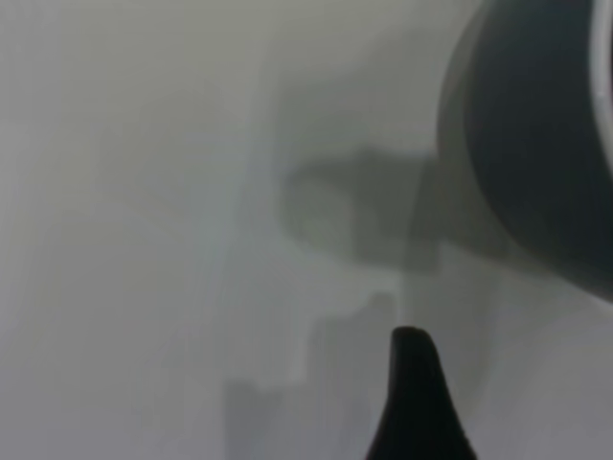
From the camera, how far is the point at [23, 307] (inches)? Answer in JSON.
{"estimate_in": 8.3}
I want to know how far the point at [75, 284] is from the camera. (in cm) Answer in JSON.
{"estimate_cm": 20.6}
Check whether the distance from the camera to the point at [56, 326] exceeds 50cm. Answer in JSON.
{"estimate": false}
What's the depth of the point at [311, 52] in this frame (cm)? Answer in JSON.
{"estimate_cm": 18.3}
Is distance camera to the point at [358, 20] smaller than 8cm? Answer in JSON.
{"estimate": false}
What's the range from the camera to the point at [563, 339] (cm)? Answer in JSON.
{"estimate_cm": 18.1}
